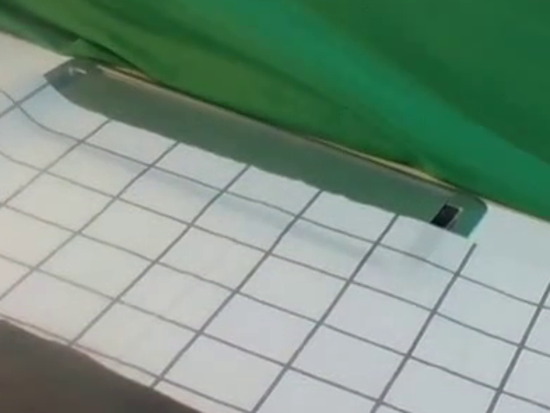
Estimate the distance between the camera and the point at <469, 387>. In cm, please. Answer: About 57.2 cm.
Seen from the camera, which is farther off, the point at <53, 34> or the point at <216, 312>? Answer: The point at <53, 34>.
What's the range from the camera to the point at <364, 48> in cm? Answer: About 69.6 cm.
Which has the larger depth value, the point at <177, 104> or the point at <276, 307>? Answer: The point at <177, 104>.
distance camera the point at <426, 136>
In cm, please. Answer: About 69.0 cm.
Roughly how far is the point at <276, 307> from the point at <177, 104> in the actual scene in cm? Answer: About 21.5 cm.
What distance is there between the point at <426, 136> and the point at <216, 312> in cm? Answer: About 16.2 cm.
